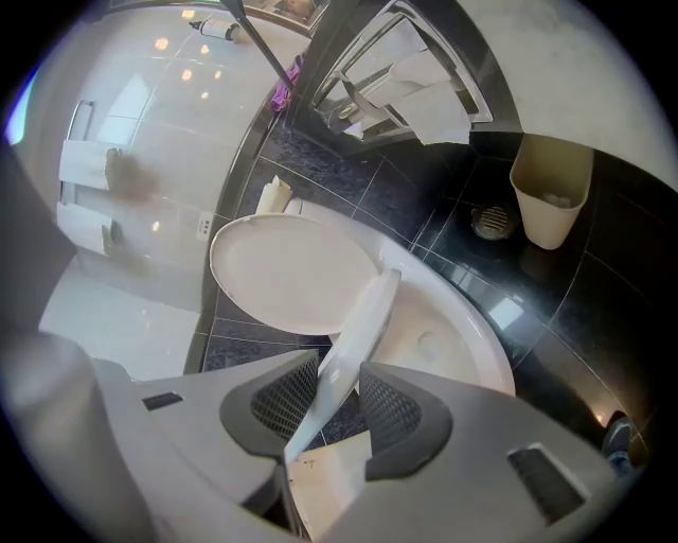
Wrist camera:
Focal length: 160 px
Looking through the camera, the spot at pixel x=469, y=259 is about 572 millimetres away.
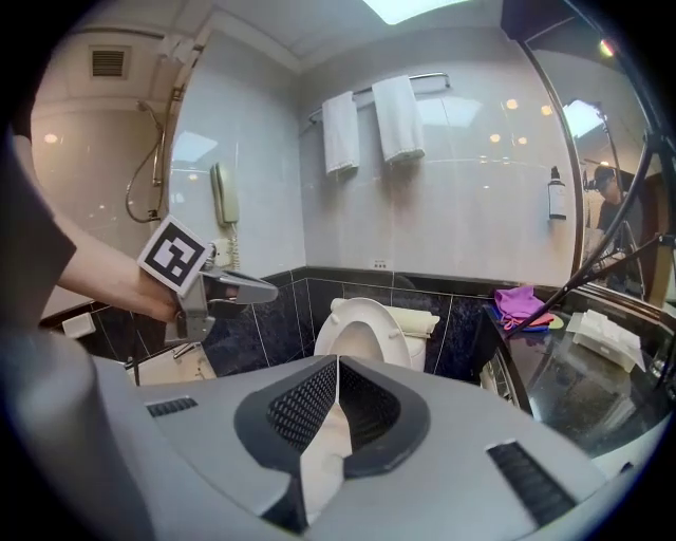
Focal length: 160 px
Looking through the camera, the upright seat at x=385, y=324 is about 467 millimetres away.
